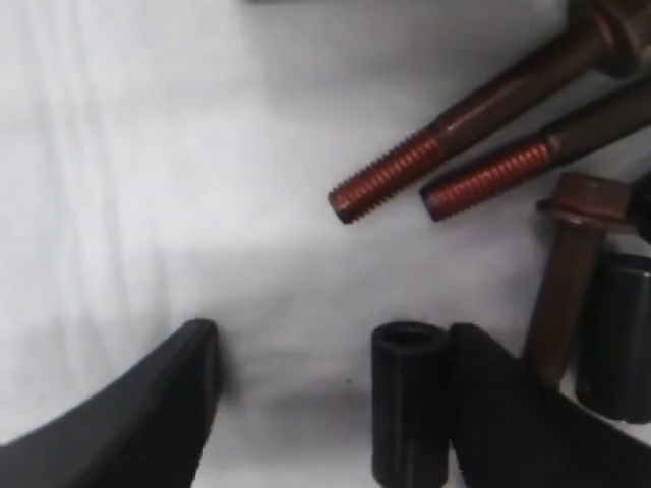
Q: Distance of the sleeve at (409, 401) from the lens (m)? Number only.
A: 0.110
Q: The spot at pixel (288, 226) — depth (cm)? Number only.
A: 11.9
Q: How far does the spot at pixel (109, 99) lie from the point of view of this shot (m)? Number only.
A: 0.115
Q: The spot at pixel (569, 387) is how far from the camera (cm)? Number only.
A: 12.1
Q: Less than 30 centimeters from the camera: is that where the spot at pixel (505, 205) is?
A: yes
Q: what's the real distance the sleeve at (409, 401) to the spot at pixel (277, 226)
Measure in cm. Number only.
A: 4.9
